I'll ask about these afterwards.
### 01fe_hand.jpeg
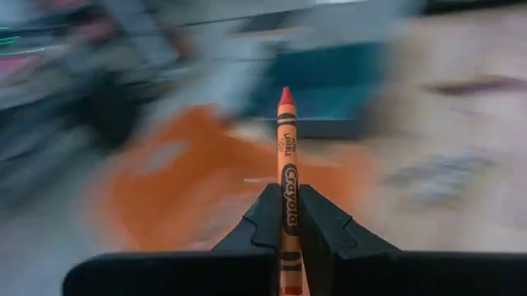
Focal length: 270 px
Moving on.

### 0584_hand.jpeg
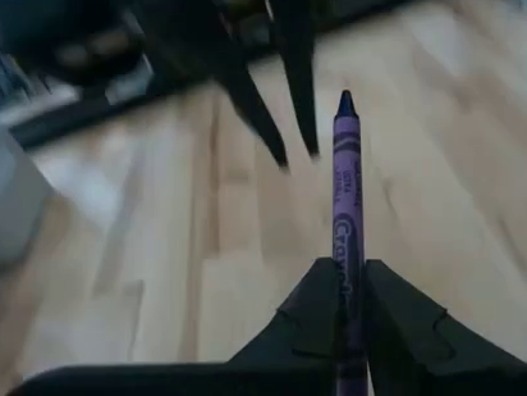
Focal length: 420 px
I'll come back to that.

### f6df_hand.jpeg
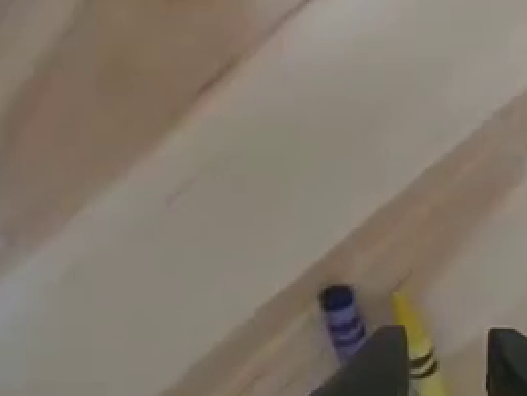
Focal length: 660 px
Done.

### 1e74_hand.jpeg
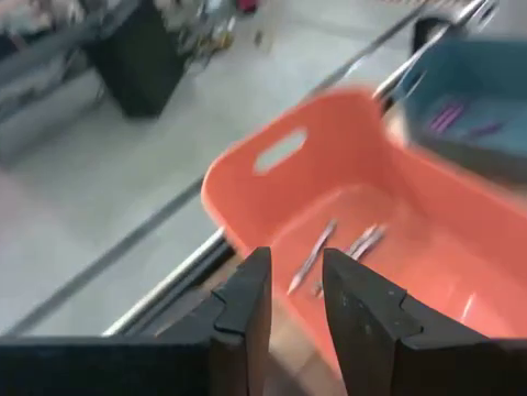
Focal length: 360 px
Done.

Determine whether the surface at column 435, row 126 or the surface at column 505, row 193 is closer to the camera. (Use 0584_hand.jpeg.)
the surface at column 505, row 193
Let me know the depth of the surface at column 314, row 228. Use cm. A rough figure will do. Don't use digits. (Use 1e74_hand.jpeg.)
thirty-eight centimetres
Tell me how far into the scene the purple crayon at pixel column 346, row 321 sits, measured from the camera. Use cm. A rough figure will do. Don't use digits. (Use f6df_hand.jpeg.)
fifteen centimetres
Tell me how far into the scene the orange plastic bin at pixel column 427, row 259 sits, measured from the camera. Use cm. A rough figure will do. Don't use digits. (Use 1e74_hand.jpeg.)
thirty-two centimetres
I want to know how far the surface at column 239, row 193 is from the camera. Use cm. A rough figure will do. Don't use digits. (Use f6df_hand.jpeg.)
fifteen centimetres
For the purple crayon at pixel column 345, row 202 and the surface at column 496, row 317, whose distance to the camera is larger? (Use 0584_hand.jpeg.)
the surface at column 496, row 317
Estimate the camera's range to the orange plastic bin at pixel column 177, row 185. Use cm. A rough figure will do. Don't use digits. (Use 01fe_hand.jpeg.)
thirty-eight centimetres
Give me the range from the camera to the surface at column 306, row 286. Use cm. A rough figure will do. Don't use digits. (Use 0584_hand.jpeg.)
nine centimetres
